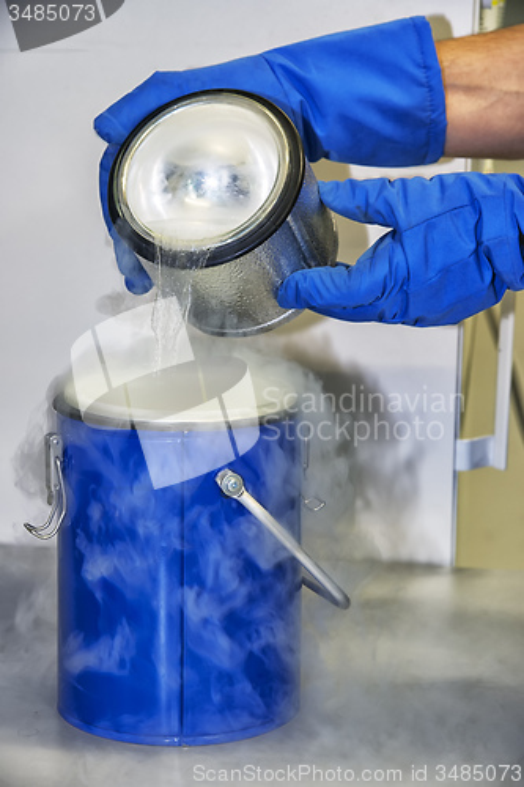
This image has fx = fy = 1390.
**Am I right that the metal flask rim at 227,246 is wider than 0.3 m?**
Nope

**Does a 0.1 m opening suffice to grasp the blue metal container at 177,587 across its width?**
Nope

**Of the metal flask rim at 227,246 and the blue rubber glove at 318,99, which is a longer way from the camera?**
The farther one is the blue rubber glove.

